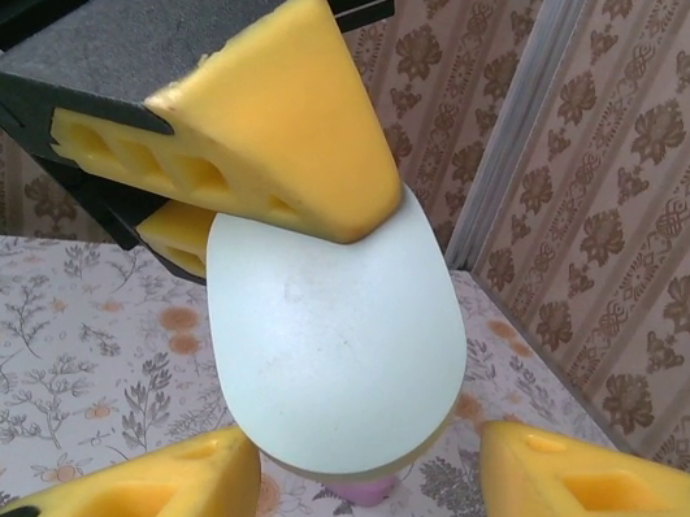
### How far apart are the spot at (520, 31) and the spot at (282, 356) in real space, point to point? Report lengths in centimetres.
around 74.7 centimetres

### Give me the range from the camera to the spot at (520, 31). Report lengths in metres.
around 0.696 metres

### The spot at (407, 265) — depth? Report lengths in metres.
around 0.083 metres

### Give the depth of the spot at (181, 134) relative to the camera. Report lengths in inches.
around 3.0 inches

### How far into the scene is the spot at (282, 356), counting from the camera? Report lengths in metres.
around 0.077 metres

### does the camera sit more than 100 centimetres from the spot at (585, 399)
no

